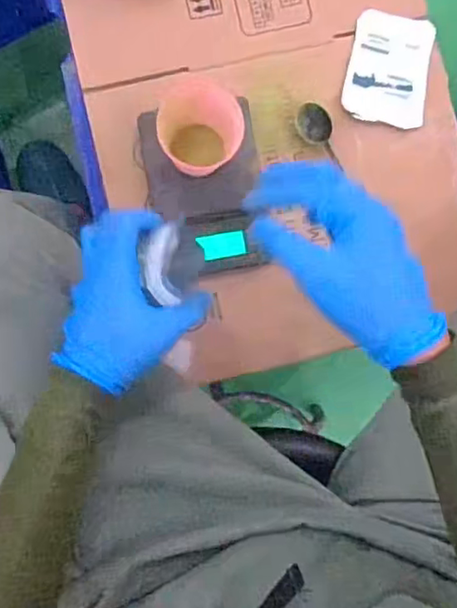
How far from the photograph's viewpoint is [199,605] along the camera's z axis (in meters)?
0.457

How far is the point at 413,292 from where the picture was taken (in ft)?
1.298

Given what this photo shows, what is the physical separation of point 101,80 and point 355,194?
15.18 inches

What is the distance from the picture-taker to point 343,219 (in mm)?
401

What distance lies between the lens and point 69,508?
0.454 meters

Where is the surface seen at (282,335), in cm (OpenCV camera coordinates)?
(6.1, 3.4, 67.8)

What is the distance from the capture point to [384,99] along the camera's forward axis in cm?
68.3

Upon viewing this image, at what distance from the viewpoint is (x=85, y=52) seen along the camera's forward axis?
650mm

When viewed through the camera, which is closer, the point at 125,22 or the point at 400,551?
the point at 400,551

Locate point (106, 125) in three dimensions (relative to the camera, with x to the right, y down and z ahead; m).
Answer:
(-0.140, -0.206, 0.655)

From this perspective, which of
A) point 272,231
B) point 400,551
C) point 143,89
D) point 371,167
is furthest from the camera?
point 371,167

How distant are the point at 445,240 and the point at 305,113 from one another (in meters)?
0.224

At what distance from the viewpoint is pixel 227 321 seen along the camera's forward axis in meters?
0.672

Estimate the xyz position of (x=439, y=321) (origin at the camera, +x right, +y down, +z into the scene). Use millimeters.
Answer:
(137, 10, 396)

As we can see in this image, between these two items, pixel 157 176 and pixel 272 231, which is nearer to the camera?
pixel 272 231

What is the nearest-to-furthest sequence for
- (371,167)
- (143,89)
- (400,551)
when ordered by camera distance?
(400,551)
(143,89)
(371,167)

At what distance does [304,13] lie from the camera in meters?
0.679

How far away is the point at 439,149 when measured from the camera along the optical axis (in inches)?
27.47

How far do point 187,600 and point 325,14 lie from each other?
62.7 cm

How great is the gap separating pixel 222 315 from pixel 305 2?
382mm

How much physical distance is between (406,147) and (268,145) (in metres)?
0.165

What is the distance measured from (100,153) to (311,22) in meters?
0.293
